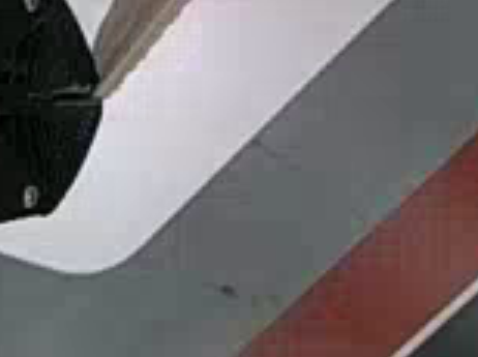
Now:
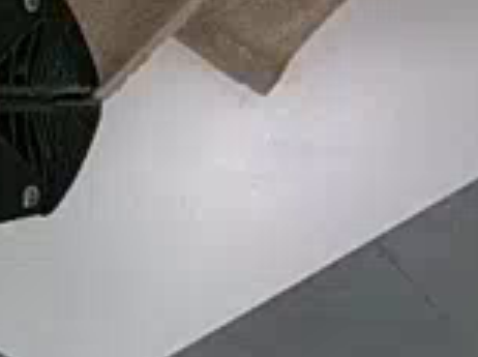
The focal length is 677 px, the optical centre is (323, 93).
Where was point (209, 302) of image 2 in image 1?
[186, 173]
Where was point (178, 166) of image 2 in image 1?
[149, 67]
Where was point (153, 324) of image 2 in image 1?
[145, 203]
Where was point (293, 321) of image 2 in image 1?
[183, 225]
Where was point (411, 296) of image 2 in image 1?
[282, 173]
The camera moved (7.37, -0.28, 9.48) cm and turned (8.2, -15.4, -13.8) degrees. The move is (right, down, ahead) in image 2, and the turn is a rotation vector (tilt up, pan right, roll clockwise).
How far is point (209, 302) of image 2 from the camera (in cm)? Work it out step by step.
Match in image 1: (186, 173)
Lens distortion: small
Without the rotation = (186, 173) rotated by (-8.2, 15.4, 13.8) degrees = (340, 257)
Parallax in x = 340 - 209 = 131 px
Pixels from centre = 340 - 323 = 17 px
Depth = (focal length * move right - pixels from centre * move ahead) / parallax = (677 * 7.37 - 17 * 9.48) / 131 = (4989.49 - 161.16) / 131 = 4828.33 / 131 = 36.9 cm
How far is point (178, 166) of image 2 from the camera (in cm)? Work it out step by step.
Match in image 1: (149, 67)
Lens distortion: small
Without the rotation = (149, 67) rotated by (-8.2, 15.4, 13.8) degrees = (332, 145)
Parallax in x = 332 - 178 = 154 px
Pixels from centre = 332 - 323 = 9 px
Depth = (focal length * move right - pixels from centre * move ahead) / parallax = (677 * 7.37 - 9 * 9.48) / 154 = (4989.49 - 85.32) / 154 = 4904.17 / 154 = 31.8 cm
